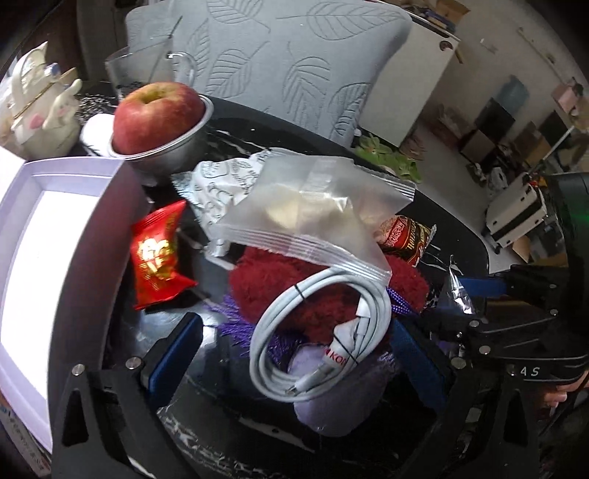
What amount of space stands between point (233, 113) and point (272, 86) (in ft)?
0.42

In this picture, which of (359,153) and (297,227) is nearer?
(297,227)

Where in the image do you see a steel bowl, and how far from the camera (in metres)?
(164, 161), 0.141 metres

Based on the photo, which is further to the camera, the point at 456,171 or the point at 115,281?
the point at 456,171

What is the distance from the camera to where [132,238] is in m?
0.15

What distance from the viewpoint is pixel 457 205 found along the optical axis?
1325 millimetres

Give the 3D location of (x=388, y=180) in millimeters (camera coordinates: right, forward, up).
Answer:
(51, 110, 37)

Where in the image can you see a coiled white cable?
(320,339)

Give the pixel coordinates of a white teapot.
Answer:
[41,111]

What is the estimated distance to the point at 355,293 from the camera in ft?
0.31

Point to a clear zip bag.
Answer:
[313, 206]

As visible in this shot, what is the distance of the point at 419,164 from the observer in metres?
1.43

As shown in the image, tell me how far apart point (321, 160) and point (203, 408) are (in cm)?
16.3

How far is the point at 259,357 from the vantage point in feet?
0.31

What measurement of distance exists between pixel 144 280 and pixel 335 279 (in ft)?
0.38

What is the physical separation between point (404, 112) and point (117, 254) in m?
1.59

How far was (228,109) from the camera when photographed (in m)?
0.24

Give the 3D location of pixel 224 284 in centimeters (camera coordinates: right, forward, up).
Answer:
(-4.8, 15.2, -2.4)

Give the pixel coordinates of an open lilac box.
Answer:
(55, 240)

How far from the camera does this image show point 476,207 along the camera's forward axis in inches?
54.58

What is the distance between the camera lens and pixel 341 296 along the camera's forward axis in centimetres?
9.4

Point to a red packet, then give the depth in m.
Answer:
(158, 254), 0.121 m

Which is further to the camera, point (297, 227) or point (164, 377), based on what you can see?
point (297, 227)
